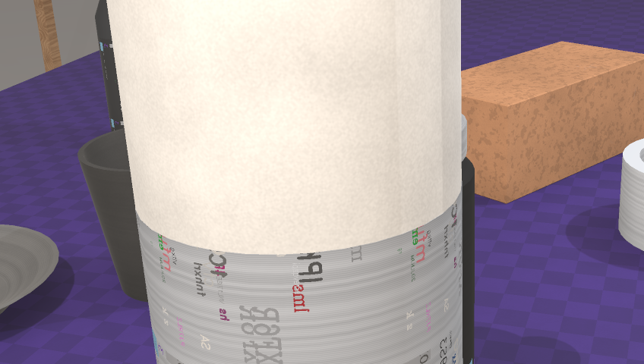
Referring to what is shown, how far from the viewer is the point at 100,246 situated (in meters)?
0.604

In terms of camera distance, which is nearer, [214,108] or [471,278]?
[214,108]

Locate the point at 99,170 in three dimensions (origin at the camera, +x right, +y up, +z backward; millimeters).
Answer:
(-117, 6, -492)

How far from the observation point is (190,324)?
0.231 m

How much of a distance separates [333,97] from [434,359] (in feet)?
0.262

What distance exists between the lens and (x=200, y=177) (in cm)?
21.2

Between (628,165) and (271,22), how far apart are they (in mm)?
409

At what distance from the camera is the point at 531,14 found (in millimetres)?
1221

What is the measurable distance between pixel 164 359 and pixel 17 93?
801mm

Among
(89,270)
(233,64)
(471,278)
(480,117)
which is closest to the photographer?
(233,64)

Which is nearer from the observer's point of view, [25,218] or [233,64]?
[233,64]

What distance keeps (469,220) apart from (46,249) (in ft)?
1.036

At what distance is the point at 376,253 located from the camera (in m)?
0.218

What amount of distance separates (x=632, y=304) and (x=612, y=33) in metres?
0.663

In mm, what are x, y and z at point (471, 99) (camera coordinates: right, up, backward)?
(100, 55, -628)

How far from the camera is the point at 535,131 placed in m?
0.631

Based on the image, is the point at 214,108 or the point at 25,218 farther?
the point at 25,218

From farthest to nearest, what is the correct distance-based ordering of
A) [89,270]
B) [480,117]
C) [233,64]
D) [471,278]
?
[480,117] > [89,270] > [471,278] > [233,64]

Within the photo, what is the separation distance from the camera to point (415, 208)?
0.221m

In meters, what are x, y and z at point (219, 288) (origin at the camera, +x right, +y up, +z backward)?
(-0.024, -0.025, -0.221)

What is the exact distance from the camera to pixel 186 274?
225 millimetres

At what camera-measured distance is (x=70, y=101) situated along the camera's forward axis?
0.945 metres
